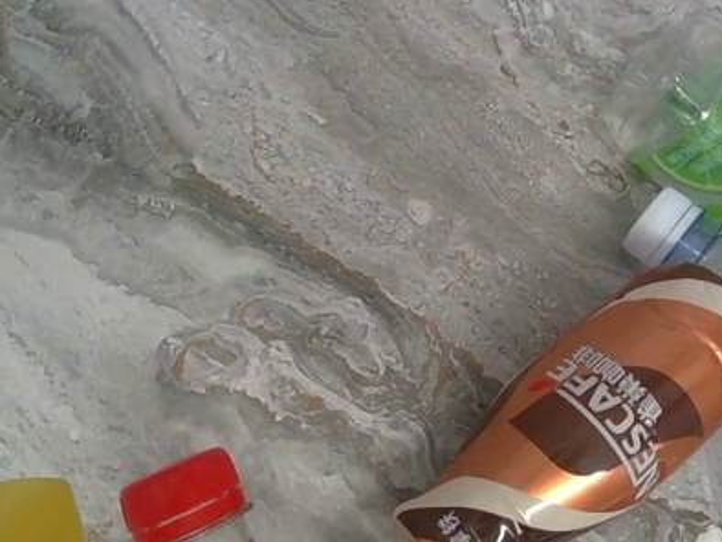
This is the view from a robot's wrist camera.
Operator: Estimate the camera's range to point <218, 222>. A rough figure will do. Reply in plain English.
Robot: I'd estimate 25 cm.
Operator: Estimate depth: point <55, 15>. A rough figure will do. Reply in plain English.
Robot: Roughly 25 cm from the viewpoint.
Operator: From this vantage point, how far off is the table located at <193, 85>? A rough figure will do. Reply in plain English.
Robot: It's about 26 cm away.
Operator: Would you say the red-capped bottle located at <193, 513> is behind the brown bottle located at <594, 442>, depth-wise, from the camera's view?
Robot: no
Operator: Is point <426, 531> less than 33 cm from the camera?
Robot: yes
